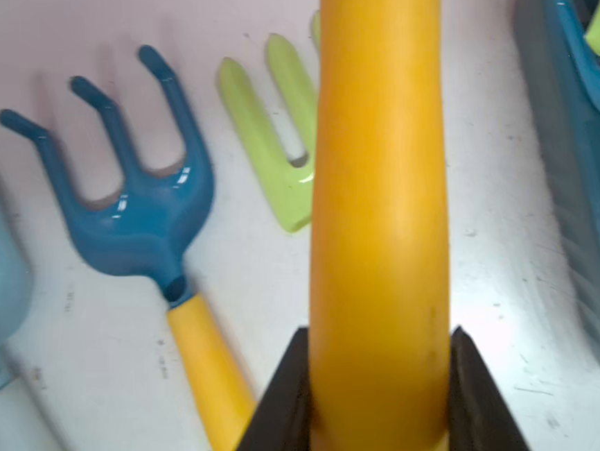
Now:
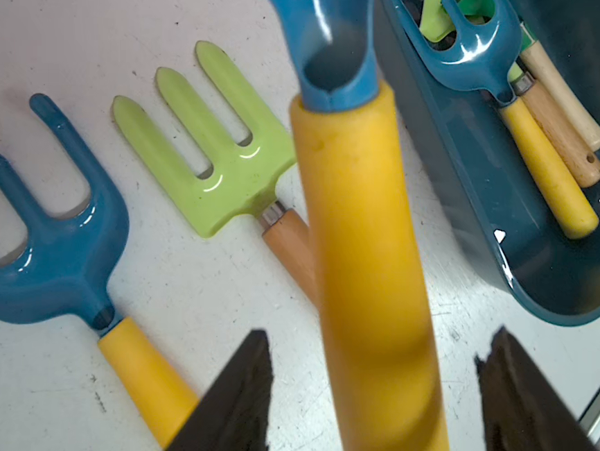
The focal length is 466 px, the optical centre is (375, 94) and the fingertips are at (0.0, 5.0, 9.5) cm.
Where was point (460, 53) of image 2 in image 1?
out of view
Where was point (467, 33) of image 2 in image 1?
out of view
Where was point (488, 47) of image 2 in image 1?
out of view
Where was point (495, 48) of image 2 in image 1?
out of view
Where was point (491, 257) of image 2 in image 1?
out of view
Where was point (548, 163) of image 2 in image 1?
out of view
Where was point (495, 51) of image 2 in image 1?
out of view
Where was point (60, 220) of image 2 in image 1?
[154, 176]
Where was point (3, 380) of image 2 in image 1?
[84, 317]
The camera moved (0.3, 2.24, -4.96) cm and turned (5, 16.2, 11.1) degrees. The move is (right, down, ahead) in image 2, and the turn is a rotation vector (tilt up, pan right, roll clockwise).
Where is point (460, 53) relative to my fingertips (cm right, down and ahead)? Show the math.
Same point in image 1: out of view, so can't triangulate
Estimated depth ≈ 31.2 cm
Right of the camera ≈ 5.7 cm
Down from the camera ≈ -2.5 cm
From the fingertips = (right, down, depth) − fingertips = (5.7, -2.5, 31.2) − (0.0, 5.0, 9.5) = (5.7, -7.5, 21.7) cm
Would the fingertips close on that exact spot? no
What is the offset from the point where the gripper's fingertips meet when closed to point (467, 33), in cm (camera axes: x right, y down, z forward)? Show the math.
Same point in image 1: out of view, so can't triangulate
Estimated depth ≈ 31.1 cm
Right of the camera ≈ 6.1 cm
Down from the camera ≈ -3.8 cm
From the fingertips = (right, down, depth) − fingertips = (6.1, -3.8, 31.1) − (0.0, 5.0, 9.5) = (6.1, -8.8, 21.6) cm
Would the fingertips close on that exact spot? no
